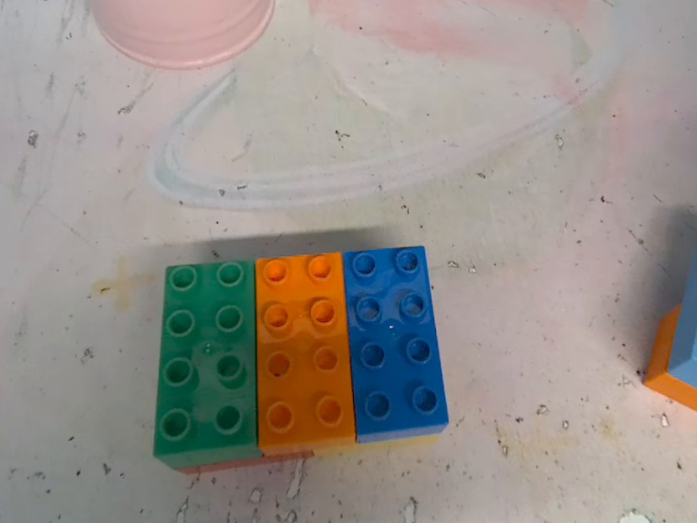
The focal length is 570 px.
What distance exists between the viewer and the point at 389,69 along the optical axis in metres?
0.300

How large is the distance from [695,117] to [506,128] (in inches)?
4.26

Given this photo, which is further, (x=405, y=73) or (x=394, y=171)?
(x=405, y=73)

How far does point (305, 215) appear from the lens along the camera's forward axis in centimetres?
26.9

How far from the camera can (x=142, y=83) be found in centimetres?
30.0

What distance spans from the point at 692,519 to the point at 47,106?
0.337 meters

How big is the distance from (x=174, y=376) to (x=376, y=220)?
4.31 inches

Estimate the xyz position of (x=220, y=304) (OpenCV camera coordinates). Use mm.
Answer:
(-44, 14, 214)

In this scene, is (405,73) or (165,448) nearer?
(165,448)

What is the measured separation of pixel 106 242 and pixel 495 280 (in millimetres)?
174

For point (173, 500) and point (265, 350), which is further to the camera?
point (173, 500)

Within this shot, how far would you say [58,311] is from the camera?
0.843ft

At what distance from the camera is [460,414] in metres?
0.233

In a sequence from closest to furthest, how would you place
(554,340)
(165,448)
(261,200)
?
1. (165,448)
2. (554,340)
3. (261,200)

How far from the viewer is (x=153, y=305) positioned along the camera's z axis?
0.840 ft

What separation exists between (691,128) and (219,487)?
0.280 m

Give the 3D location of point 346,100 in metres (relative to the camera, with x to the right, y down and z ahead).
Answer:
(0.001, -0.078, 0.293)

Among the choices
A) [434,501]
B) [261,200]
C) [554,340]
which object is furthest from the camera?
[261,200]

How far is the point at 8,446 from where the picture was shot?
0.238 m

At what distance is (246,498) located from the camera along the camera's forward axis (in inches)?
8.89

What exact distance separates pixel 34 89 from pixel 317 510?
0.763ft

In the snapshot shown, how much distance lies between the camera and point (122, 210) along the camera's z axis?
274 millimetres

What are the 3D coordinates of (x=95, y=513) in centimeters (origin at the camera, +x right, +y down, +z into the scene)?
(-9.0, 8.5, 22.7)
